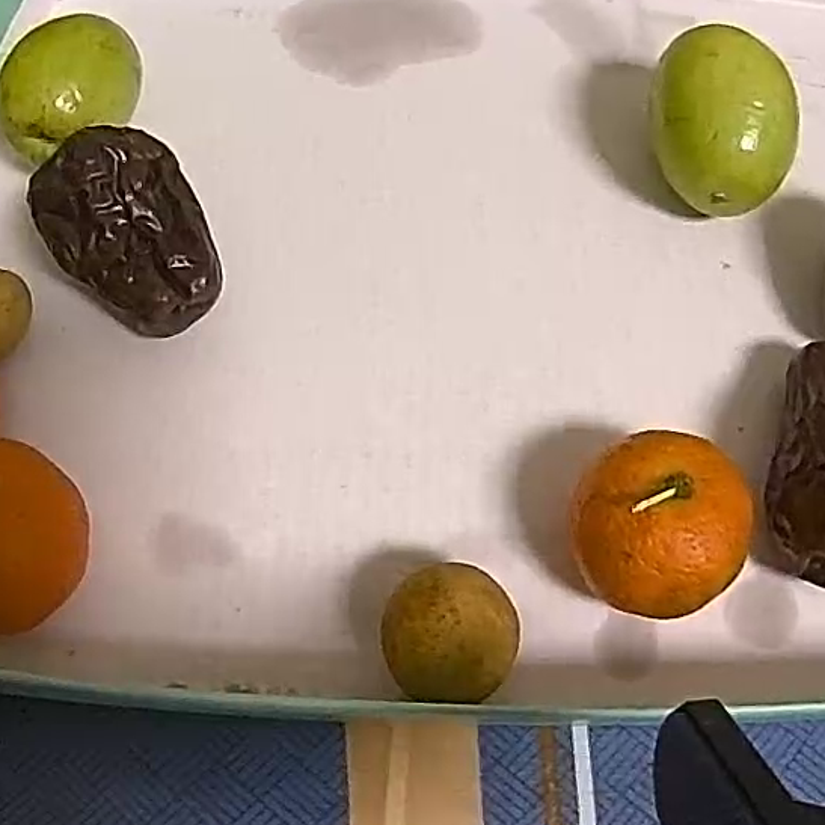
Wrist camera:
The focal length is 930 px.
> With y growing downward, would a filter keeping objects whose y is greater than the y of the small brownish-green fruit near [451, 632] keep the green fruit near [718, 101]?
no
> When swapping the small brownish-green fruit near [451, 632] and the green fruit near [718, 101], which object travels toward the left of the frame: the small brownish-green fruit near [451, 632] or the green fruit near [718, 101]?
the green fruit
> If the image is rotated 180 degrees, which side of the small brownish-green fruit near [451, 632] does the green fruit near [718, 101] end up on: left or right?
left
